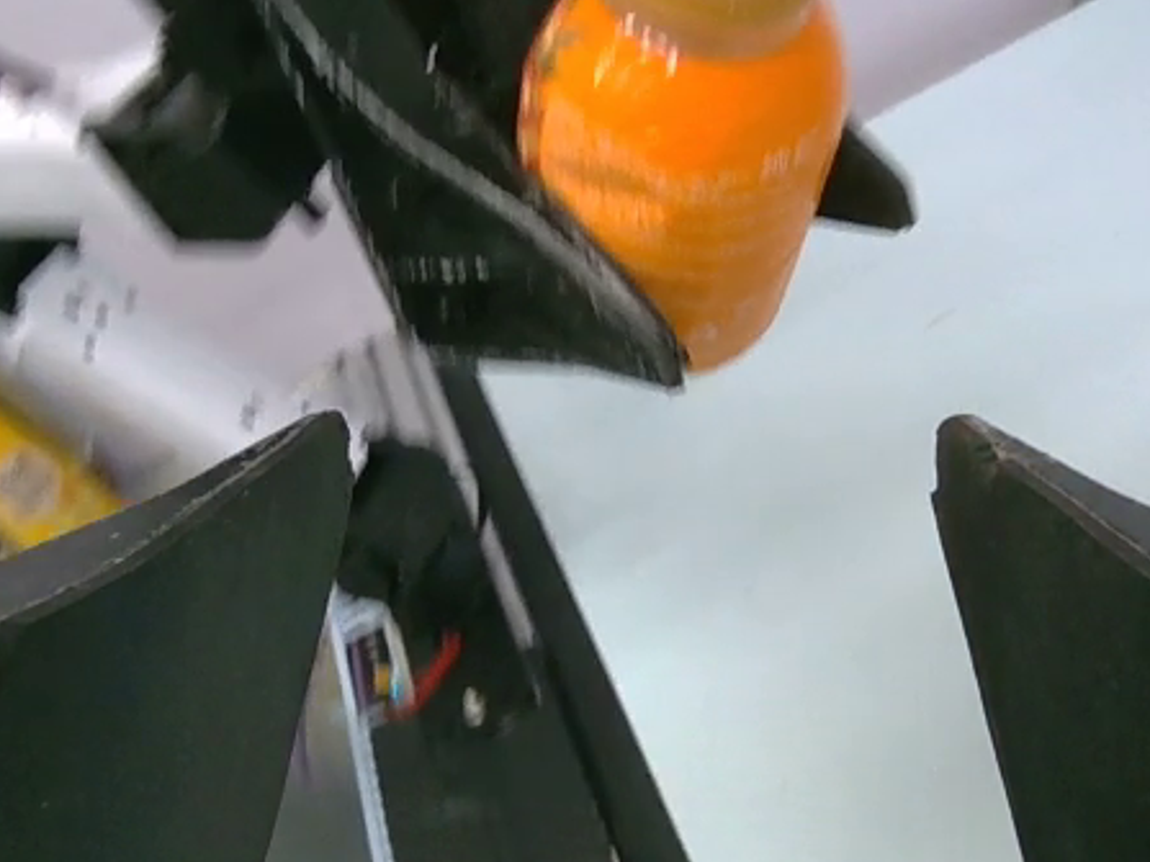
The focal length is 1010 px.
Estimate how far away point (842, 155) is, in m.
0.22
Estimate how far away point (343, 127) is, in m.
0.21
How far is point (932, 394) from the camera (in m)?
0.67
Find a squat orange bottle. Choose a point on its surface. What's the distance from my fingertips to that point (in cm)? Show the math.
Where the fingertips would meet: at (639, 434), depth ~ 14.9 cm
Squat orange bottle: at (683, 88), depth ~ 17.2 cm
Ahead = object depth - fingertip depth = 17.2 - 14.9 = 2.3 cm
Right of the fingertips ~ 0.7 cm
Down from the fingertips ~ -5.6 cm
Straight-line distance = sqrt(ahead**2 + right**2 + down**2) = sqrt(2.3**2 + 0.7**2 + (-5.6)**2) = 6.1 cm
